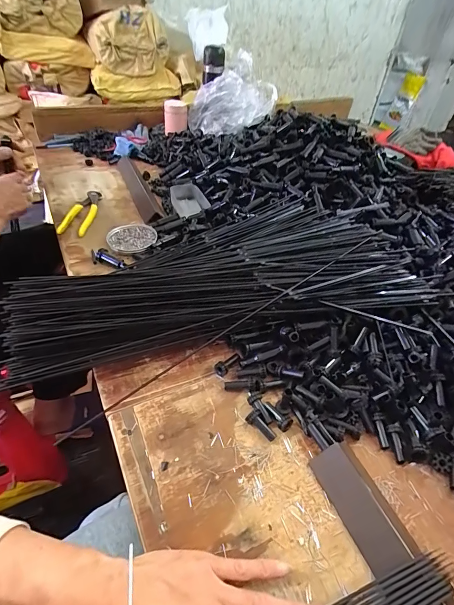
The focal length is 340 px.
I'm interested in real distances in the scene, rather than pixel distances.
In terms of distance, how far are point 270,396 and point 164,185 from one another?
1.917 ft

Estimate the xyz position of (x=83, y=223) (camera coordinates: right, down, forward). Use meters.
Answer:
(-0.273, -0.151, 0.654)

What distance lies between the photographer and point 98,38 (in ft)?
5.243

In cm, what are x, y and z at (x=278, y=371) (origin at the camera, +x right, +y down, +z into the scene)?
(6.7, 8.9, 44.0)

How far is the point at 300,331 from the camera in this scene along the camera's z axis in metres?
0.458

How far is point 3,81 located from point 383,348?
2.233 metres

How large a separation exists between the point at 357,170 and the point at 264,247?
0.338 metres

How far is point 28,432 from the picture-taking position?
85.6 cm

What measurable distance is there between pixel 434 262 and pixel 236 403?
405 millimetres

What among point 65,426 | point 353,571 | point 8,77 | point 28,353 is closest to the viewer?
point 353,571

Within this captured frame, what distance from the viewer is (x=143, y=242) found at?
63.9 centimetres

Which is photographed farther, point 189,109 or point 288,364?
point 189,109

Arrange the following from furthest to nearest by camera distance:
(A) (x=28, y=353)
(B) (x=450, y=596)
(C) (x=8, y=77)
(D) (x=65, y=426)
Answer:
1. (C) (x=8, y=77)
2. (D) (x=65, y=426)
3. (A) (x=28, y=353)
4. (B) (x=450, y=596)

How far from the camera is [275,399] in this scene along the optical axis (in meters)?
0.424

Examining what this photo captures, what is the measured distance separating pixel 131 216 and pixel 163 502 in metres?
0.565

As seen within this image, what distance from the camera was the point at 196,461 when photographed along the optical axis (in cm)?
36.2

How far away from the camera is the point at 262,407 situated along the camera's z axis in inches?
15.92

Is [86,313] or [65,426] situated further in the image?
[65,426]

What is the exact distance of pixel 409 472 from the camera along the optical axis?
1.208ft

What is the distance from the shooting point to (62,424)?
94.9cm

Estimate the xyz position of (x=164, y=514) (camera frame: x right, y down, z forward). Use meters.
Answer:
(-0.059, 0.200, 0.324)

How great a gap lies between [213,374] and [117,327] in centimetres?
13.4

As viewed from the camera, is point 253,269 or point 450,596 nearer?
point 450,596
